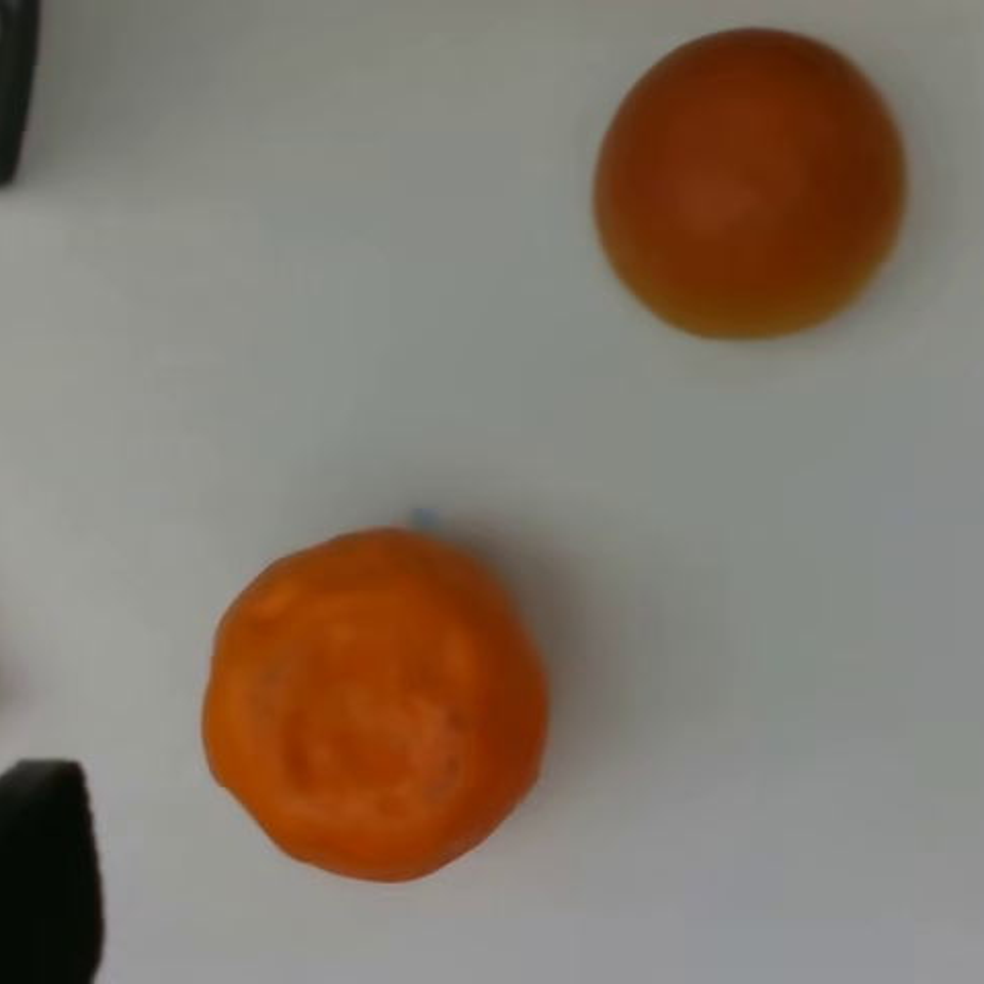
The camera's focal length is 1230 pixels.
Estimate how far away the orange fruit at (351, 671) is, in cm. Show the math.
Physical size ≈ 7.3 cm
Endpoints: (262, 575), (495, 828)
Apparent size = √((495 − 262)² + (828 − 575)²) = 344 px
Depth = focal length × physical size ÷ apparent size = 1230 × 7.3 ÷ 344 = 26.1 cm
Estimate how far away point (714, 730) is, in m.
0.30
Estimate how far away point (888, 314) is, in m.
0.30
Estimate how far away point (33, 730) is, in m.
0.31
